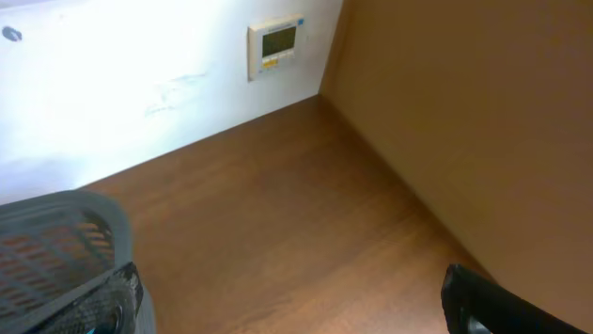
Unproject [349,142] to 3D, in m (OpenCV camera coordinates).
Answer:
(0.136, -0.064, 0.796)

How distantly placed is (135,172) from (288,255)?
382mm

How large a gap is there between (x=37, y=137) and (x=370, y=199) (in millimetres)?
651

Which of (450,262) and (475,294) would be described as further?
(450,262)

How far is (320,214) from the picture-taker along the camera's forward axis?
0.666 metres

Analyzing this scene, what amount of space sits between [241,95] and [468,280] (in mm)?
677

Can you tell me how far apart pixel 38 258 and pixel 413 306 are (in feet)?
1.972

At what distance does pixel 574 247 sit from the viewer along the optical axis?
0.488 metres

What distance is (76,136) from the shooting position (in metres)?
0.542

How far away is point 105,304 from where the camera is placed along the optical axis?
0.252 ft

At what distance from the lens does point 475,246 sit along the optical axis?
0.644m

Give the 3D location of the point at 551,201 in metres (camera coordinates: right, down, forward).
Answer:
(0.409, 0.056, 0.490)

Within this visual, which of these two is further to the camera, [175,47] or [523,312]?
[175,47]

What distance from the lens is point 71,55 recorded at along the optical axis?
0.437 m

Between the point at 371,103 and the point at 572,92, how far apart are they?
0.385 m

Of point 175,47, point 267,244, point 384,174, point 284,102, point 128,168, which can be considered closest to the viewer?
point 175,47

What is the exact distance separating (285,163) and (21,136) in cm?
48.9

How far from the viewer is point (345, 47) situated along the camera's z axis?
2.465ft

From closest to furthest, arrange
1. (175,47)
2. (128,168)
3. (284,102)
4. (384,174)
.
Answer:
(175,47)
(128,168)
(384,174)
(284,102)

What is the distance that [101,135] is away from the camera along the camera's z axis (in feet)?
1.869

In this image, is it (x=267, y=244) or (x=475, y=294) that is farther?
(x=267, y=244)

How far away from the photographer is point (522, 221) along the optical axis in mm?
541

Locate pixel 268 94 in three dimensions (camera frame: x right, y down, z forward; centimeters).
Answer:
(-7.0, -18.0, 75.8)
